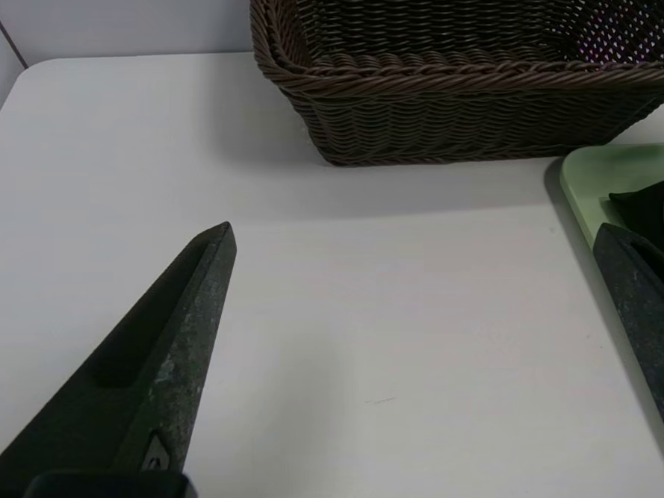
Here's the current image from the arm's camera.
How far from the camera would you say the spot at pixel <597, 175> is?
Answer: 34 centimetres
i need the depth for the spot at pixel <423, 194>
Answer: 34 centimetres
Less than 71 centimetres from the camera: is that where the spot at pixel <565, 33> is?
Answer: yes
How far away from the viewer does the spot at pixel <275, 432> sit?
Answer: 25 centimetres
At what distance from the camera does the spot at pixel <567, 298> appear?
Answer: 29 centimetres
